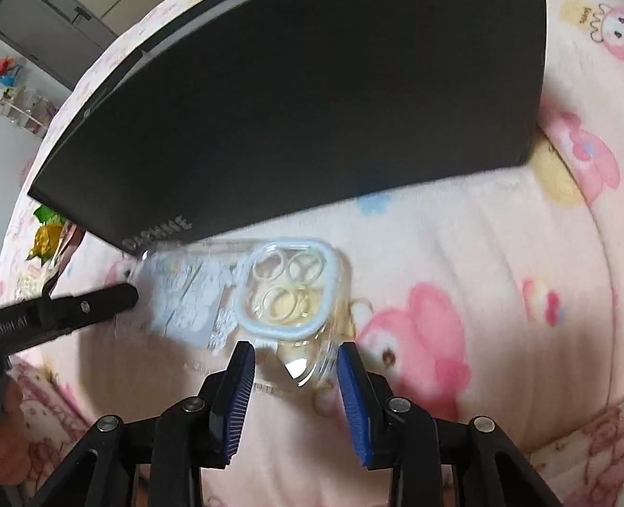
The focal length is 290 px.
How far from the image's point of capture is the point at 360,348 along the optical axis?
120mm

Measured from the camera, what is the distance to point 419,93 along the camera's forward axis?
4.11 inches

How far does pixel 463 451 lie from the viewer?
6.0 centimetres

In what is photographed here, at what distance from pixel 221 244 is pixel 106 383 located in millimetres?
140

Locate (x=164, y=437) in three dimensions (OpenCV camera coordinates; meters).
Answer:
(-0.036, 0.046, 0.055)

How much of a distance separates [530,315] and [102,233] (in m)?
0.264

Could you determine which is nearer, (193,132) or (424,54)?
(424,54)

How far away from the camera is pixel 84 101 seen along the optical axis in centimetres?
64.5

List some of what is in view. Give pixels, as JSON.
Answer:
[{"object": "clear phone case", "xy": [250, 300]}]

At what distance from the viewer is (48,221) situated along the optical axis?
320 mm

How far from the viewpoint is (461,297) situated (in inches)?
4.39

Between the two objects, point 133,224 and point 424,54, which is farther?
point 133,224

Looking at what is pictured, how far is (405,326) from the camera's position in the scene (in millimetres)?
117

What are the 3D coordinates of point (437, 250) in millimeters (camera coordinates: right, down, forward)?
(57, -2, 124)

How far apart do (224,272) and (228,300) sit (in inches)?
0.72

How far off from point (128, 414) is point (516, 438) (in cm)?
22.3

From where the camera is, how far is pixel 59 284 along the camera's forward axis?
0.237 meters

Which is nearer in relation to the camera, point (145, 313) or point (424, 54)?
point (424, 54)
